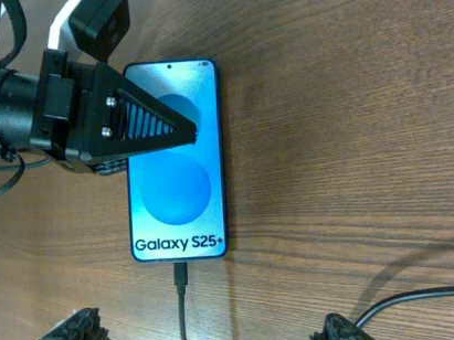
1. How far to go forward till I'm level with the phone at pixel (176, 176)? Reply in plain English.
193 mm more.
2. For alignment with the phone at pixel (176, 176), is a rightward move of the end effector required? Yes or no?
no
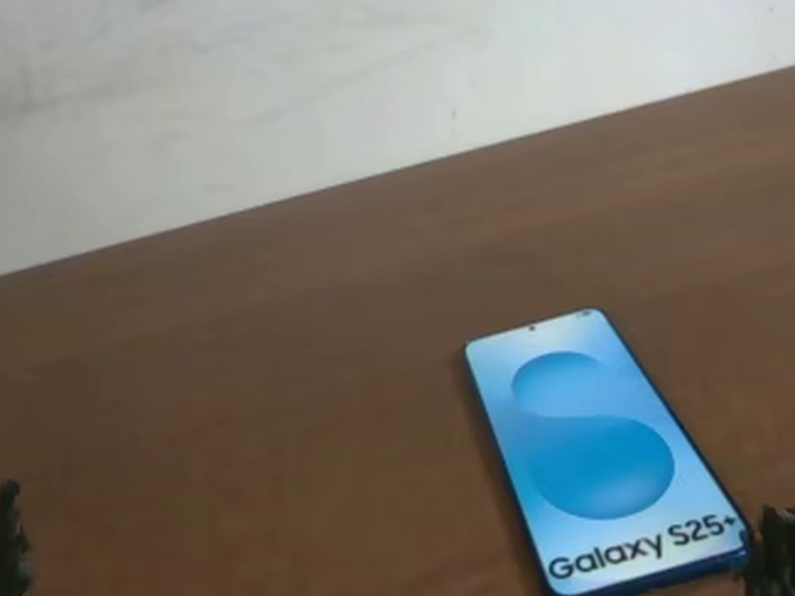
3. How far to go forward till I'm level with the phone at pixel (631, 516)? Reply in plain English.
153 mm more.
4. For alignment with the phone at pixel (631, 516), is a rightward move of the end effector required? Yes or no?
yes
